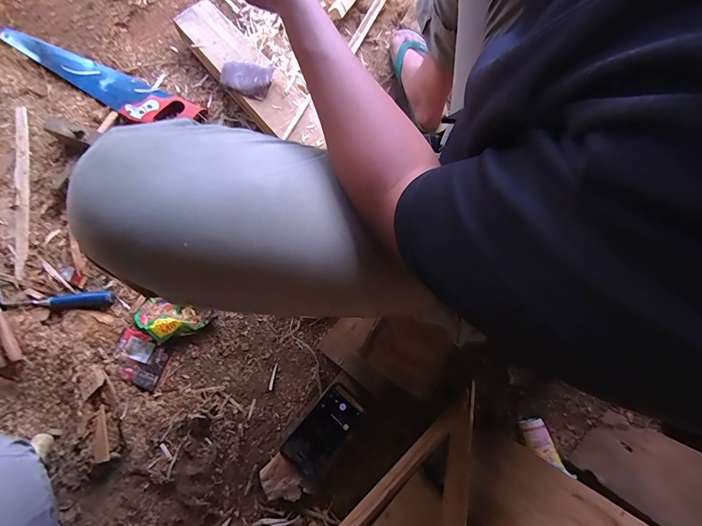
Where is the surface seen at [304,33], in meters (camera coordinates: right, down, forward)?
(-0.042, -0.207, 0.308)

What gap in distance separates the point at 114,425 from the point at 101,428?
2.0 centimetres

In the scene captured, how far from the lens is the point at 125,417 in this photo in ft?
1.93

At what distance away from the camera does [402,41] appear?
0.79 meters

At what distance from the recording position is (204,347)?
0.63 m

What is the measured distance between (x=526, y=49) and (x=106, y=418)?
29.43 inches

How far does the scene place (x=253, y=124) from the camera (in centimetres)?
73.4

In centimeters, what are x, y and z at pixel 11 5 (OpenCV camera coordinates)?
(-74.5, -56.6, 75.0)

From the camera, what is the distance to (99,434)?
0.57 m

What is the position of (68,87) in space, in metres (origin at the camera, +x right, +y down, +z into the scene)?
(-0.583, -0.362, 0.706)

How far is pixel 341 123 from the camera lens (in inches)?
11.81

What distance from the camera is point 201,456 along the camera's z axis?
1.936 feet

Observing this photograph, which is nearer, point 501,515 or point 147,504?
point 501,515

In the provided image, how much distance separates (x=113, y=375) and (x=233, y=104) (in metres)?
0.58

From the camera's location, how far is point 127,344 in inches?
24.27

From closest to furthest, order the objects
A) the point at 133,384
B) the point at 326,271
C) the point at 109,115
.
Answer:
the point at 326,271 < the point at 133,384 < the point at 109,115

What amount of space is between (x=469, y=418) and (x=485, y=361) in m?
0.11

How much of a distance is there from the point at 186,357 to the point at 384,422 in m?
0.37

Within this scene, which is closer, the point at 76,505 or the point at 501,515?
the point at 501,515

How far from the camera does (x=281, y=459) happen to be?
0.57 meters

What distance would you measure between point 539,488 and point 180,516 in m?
0.56

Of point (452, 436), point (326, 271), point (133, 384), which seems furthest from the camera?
point (133, 384)
